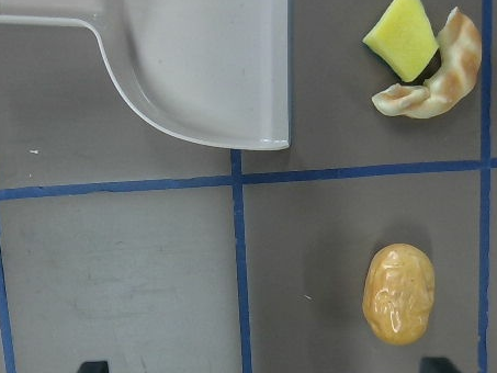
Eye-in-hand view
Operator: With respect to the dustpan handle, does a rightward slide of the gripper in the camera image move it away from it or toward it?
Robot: away from it
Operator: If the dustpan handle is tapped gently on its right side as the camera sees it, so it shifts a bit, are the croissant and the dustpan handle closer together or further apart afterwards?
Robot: further apart
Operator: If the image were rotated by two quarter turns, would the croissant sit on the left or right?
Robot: left
